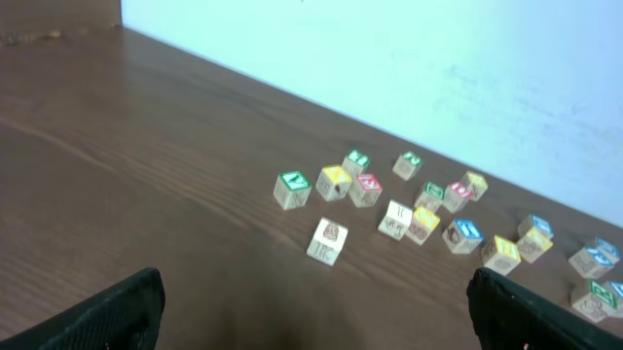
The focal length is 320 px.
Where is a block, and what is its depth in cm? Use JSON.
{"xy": [323, 251], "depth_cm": 31.4}
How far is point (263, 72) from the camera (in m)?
0.610
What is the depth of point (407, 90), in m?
0.560
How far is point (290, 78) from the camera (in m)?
0.602
